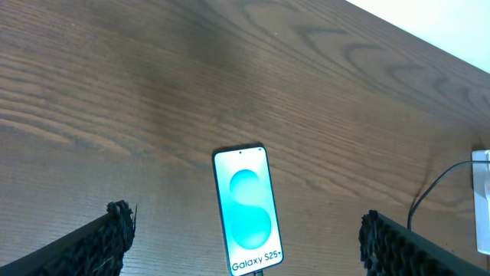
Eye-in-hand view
The fingertips would come level with the phone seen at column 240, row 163 after a forward move of 207 millimeters.
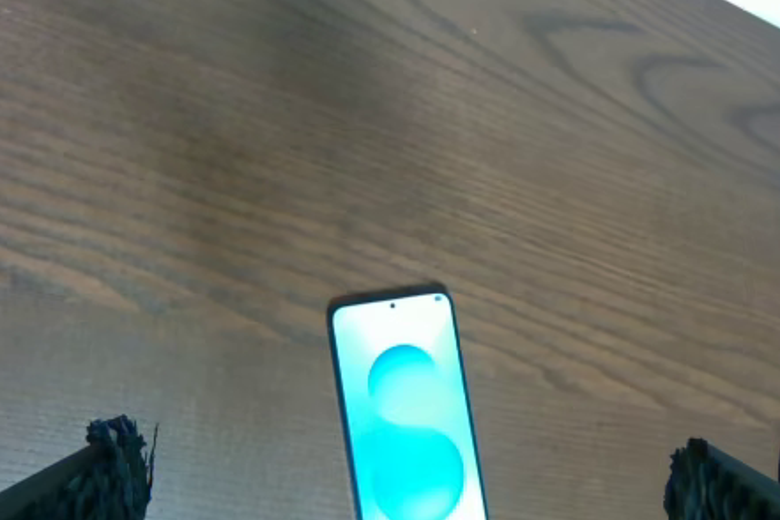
The fingertips would come level with the phone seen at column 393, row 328 after a forward move of 209 millimeters.
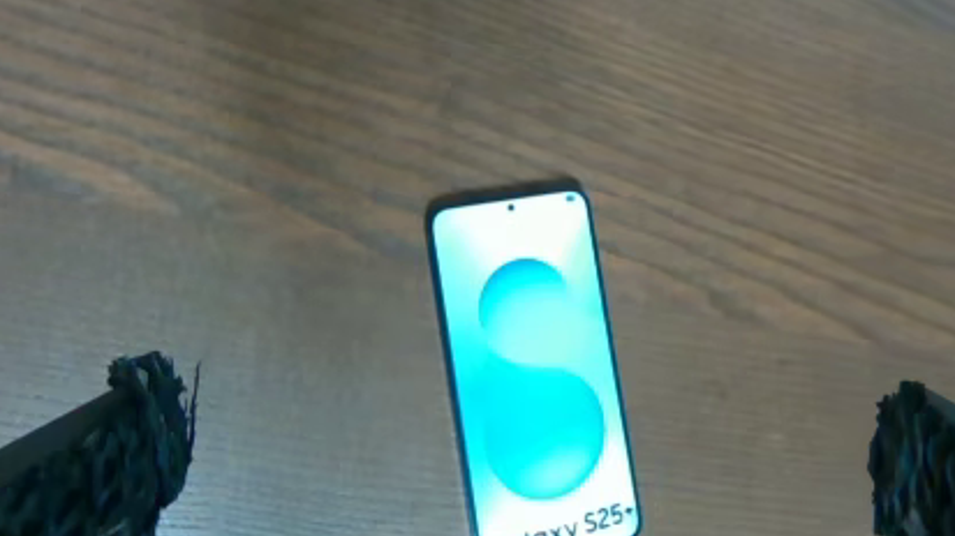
The fingertips would come level with the phone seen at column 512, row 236 after a forward move of 208 millimeters.
